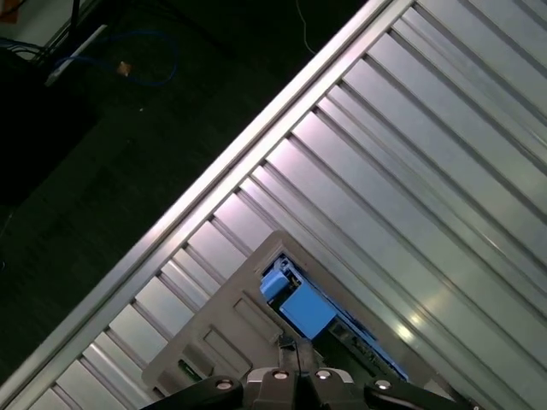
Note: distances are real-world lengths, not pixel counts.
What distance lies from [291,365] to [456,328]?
0.945ft

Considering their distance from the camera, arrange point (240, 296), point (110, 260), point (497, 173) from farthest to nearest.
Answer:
point (110, 260) → point (497, 173) → point (240, 296)

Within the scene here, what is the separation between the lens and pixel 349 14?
3.895ft

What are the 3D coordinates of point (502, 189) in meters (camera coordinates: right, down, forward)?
(0.240, -0.021, 0.350)

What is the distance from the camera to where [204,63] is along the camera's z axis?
1.186 m

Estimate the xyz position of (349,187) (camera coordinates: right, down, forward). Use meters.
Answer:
(0.080, -0.023, 0.354)

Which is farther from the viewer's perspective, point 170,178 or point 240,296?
point 170,178

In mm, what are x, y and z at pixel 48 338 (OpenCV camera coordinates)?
(-234, 134, 347)

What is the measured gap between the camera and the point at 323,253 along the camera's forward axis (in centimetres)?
35.0

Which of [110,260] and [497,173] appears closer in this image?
[497,173]

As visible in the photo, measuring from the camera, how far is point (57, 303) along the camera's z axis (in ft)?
3.747

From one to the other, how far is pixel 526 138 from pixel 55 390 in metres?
0.558

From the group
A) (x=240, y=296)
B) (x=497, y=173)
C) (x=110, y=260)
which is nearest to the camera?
(x=240, y=296)

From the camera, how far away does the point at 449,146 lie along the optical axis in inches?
13.92

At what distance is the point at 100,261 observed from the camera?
1.145m

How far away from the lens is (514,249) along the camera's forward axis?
0.348 metres

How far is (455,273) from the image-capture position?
347 millimetres

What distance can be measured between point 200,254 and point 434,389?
276 mm

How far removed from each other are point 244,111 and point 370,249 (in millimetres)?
925

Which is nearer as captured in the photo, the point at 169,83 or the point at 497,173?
the point at 497,173

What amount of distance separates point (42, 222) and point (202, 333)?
1106 millimetres

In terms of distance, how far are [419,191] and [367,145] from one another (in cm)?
7.3

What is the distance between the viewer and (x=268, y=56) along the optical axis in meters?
1.182
